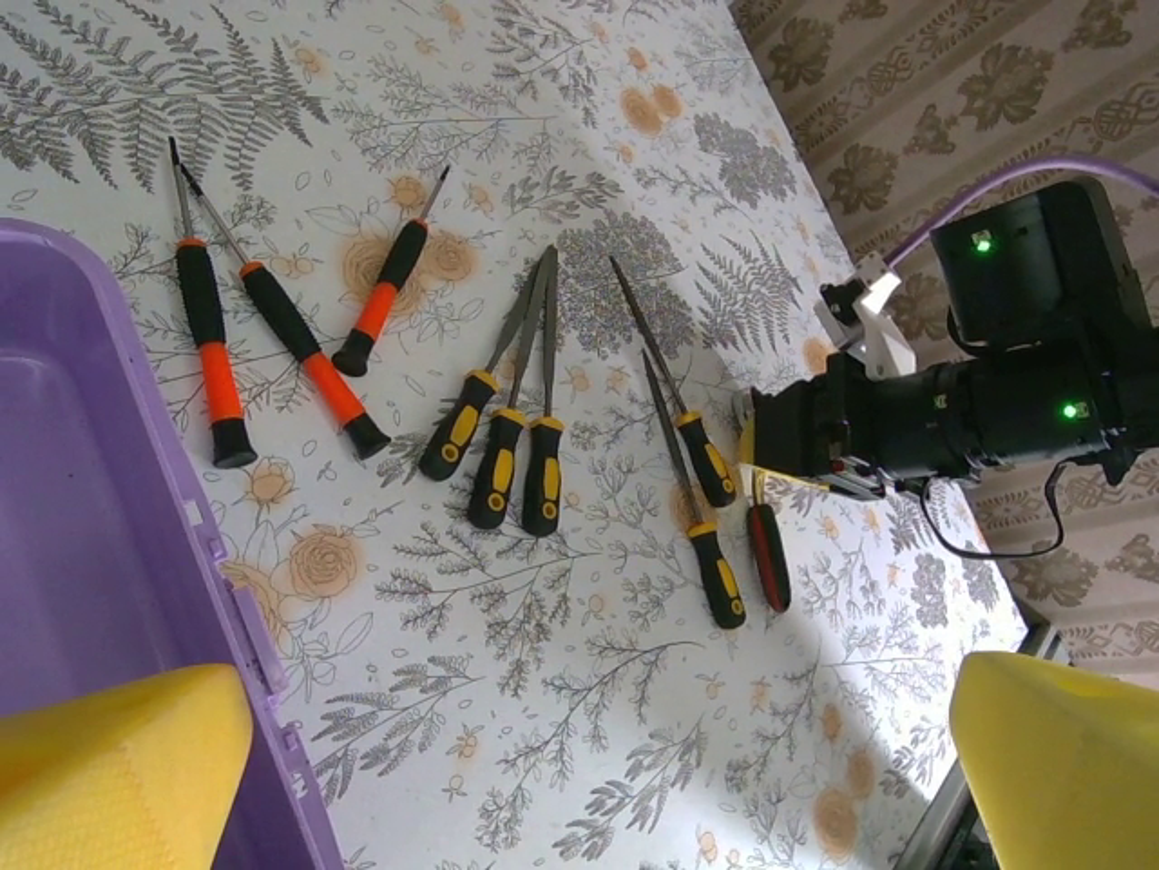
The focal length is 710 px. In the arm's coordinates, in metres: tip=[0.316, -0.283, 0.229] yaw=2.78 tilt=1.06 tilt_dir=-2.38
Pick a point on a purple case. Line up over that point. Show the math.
Purple case: pixel (91, 508)
Going straight down, the gripper lands at: (294, 738)
Offset right in the picture: about -0.061 m
Offset up in the picture: about 0.074 m
Picture right, in the arm's axes = (cos(yaw), sin(yaw)) = (cos(2.78), sin(2.78)) = (-0.935, 0.354)
Picture up, in the arm's axes = (-sin(yaw), cos(yaw)) = (-0.354, -0.935)
Move = offset right * picture right + offset up * picture up = -0.061 * (-0.935, 0.354) + 0.074 * (-0.354, -0.935) = (0.031, -0.091) m
Target = tip + move = (0.316, -0.283) + (0.031, -0.091) = (0.347, -0.374) m
Distance to move = sqrt(0.031^2 + (-0.091)^2) = 0.096 m
Lined up before the move (within 0.02 m)? 0.096 >= 0.02, so no
